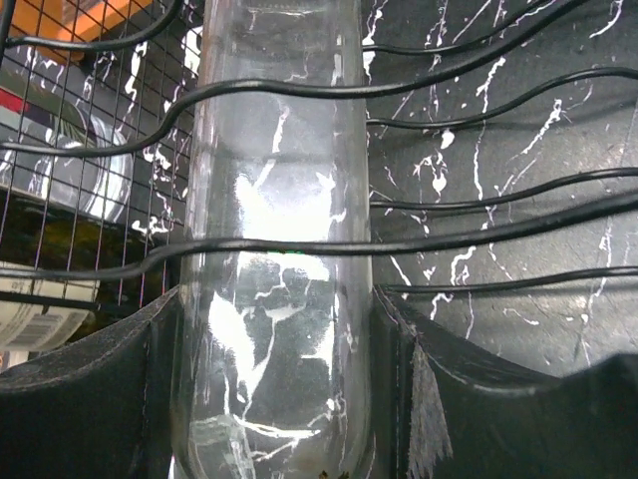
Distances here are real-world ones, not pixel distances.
straight-line distance pixel (382, 236) to pixel (416, 195): 2.5 centimetres.
distance pixel (210, 282) to pixel (308, 227): 3.4 centimetres.
depth reading for pixel (382, 236): 20.7 centimetres.
camera proximity pixel (416, 195) vs pixel (98, 73): Pixel (416, 195).
measured depth of pixel (210, 282): 12.7 centimetres.
pixel (259, 321) distance from viewpoint: 12.3 centimetres.
